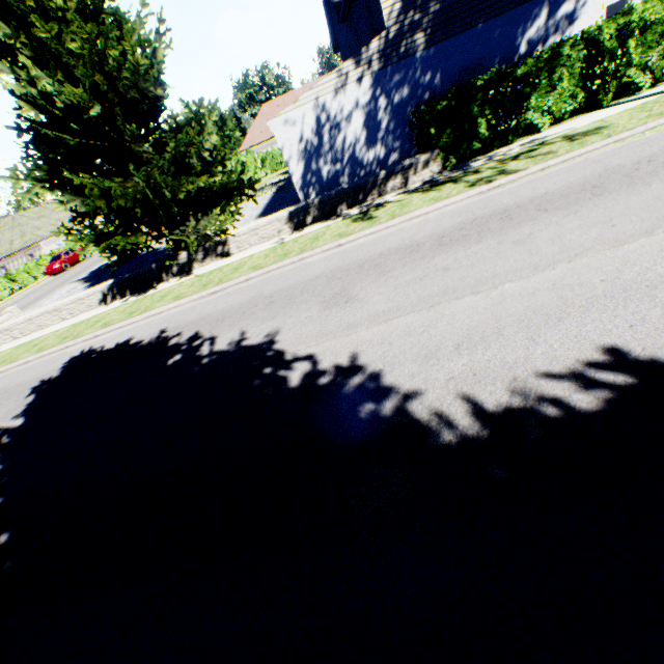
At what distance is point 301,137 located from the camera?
13203 millimetres

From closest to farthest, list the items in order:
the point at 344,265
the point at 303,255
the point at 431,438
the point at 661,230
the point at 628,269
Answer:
the point at 431,438
the point at 628,269
the point at 661,230
the point at 344,265
the point at 303,255

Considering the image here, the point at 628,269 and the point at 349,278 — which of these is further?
the point at 349,278

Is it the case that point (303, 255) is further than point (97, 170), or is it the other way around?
point (97, 170)

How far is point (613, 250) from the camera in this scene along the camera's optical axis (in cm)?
455

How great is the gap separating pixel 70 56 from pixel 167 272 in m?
6.24

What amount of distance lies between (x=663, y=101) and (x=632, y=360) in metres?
10.1

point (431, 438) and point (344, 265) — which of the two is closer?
point (431, 438)

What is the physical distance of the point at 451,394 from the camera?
3.57 meters

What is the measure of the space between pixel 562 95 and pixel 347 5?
40.1 feet

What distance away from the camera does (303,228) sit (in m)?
11.5

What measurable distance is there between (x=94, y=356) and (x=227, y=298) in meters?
3.89

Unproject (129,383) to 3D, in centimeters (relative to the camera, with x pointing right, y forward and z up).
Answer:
(-410, 672, -104)

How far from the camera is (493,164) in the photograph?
9.52 metres

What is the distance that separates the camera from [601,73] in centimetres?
1045

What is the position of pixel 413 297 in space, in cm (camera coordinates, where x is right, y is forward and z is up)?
(134, 545, 57)

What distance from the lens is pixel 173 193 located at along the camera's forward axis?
1056 cm

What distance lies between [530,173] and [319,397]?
25.8 ft

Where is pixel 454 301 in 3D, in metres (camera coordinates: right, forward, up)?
(1.83, 4.94, 0.46)

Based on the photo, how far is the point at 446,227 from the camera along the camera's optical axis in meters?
7.32

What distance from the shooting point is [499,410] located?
3217 millimetres

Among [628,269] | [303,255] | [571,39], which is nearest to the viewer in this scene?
[628,269]

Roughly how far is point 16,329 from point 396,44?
721 inches
